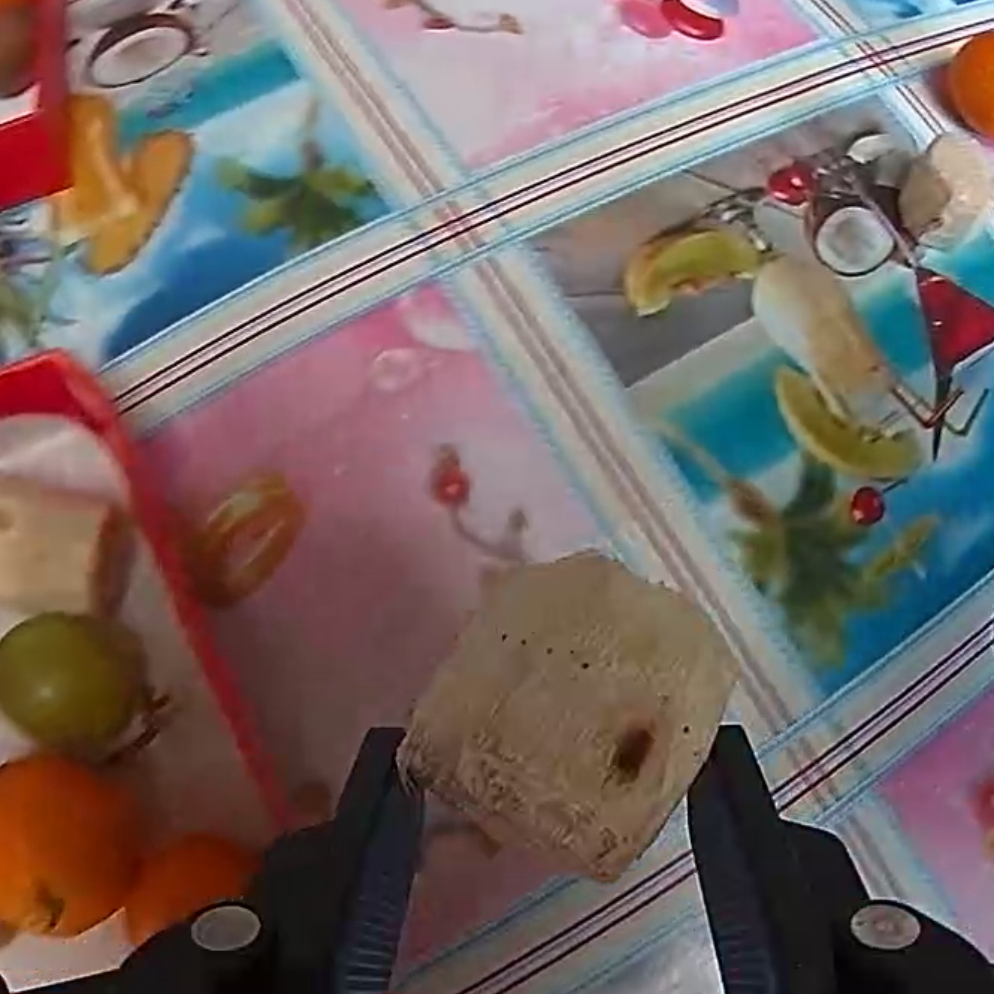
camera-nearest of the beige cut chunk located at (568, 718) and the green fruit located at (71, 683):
beige cut chunk
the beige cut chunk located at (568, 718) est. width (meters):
0.031
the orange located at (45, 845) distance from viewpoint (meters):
0.133
